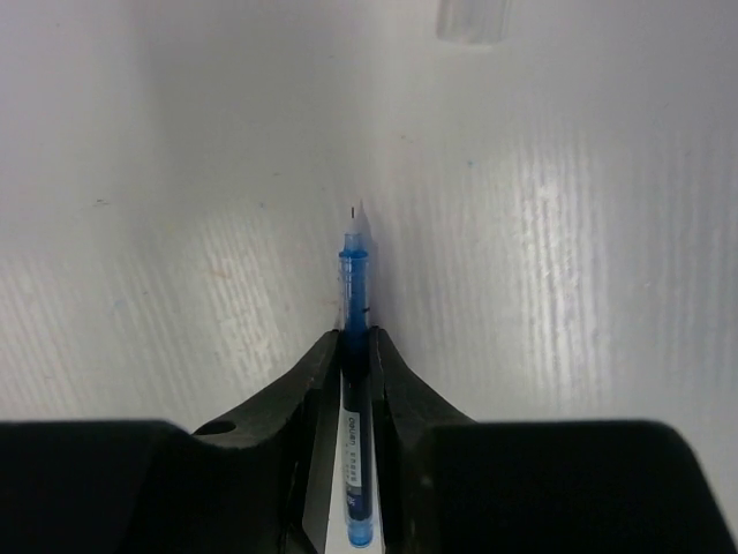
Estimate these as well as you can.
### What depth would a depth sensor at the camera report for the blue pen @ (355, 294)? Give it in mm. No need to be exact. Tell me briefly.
Roughly 141 mm from the viewpoint.

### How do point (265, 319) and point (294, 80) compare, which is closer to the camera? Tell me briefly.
Closer: point (294, 80)

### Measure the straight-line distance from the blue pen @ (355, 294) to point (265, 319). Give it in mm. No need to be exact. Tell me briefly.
approx 34 mm

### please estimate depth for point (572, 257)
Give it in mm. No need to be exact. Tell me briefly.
Close to 136 mm.

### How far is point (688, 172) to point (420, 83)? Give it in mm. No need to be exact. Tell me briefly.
79 mm

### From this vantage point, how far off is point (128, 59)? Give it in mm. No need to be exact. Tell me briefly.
Looks like 132 mm.

